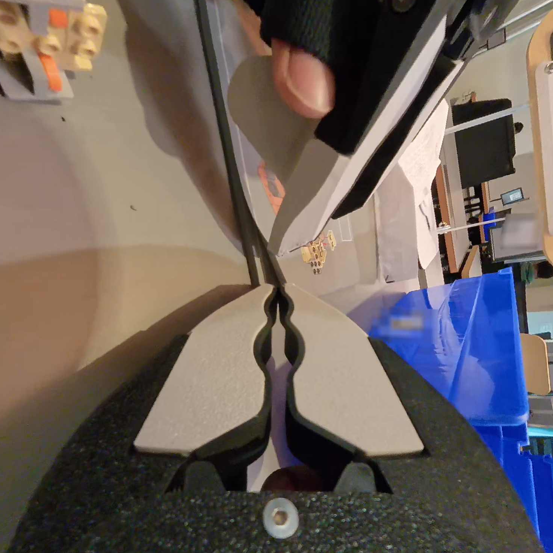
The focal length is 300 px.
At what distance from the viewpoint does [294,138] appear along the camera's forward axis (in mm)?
116

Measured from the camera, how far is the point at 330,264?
21.5 cm

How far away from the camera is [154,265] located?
113mm

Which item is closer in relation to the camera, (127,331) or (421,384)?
(421,384)

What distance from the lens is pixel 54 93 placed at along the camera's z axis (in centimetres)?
9.1

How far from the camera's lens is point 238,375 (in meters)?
0.078

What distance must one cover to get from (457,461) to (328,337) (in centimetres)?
4.5

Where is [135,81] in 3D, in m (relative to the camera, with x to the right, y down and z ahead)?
(-0.052, -0.070, 0.121)

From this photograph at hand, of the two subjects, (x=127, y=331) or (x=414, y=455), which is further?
(x=127, y=331)

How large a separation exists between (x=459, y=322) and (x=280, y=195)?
5.81 inches

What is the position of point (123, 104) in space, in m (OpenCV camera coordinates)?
(-0.054, -0.059, 0.115)

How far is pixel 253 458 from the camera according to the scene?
7.0 centimetres

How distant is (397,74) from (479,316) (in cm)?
17.6

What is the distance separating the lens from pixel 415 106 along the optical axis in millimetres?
143

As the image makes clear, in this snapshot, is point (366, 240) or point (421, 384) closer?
point (421, 384)

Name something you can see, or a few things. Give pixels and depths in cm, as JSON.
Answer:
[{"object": "printed page", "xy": [321, 252], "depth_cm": 20.6}]

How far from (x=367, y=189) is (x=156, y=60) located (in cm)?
11.4

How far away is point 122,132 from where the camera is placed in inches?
4.43
